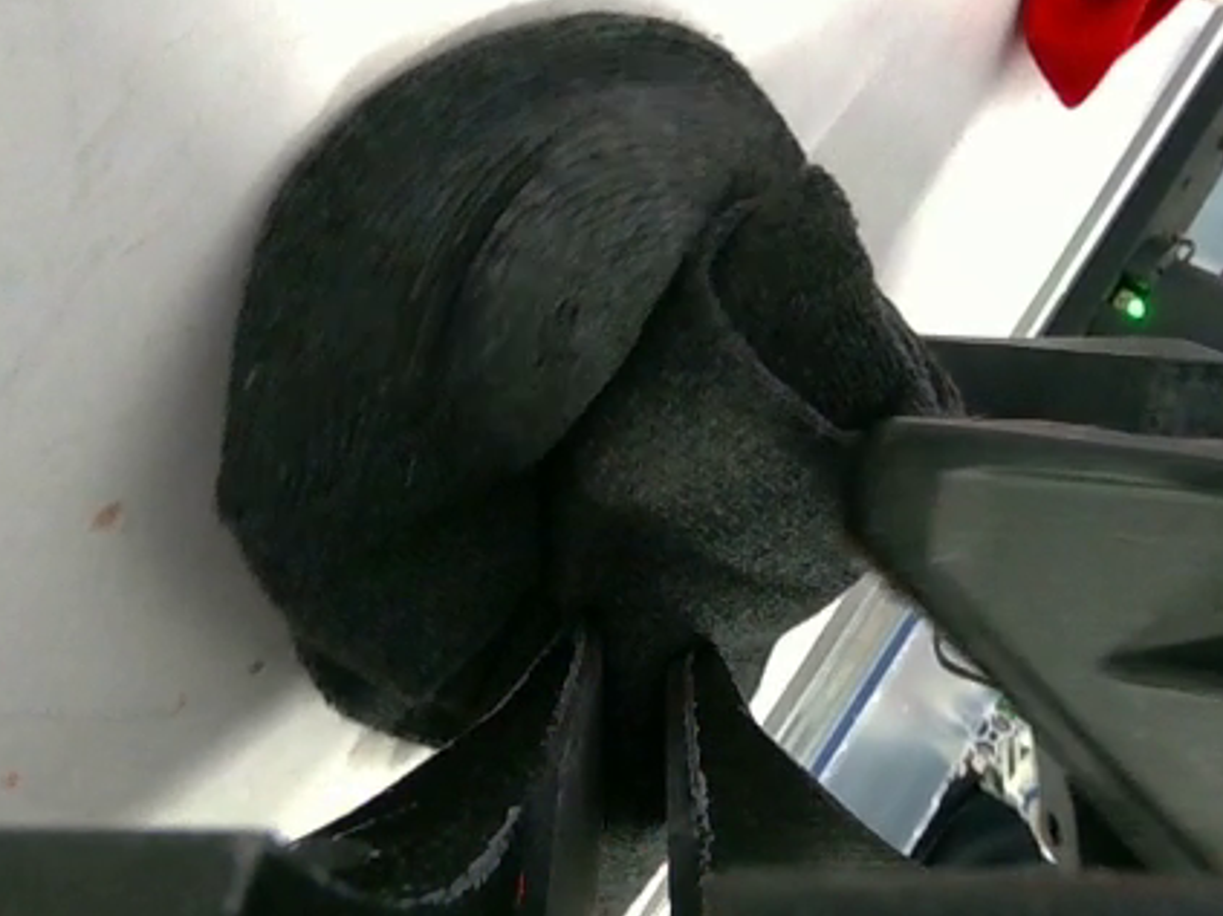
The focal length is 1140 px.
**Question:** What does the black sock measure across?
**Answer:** Around 2.9 inches

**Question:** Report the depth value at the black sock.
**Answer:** Around 4.2 inches

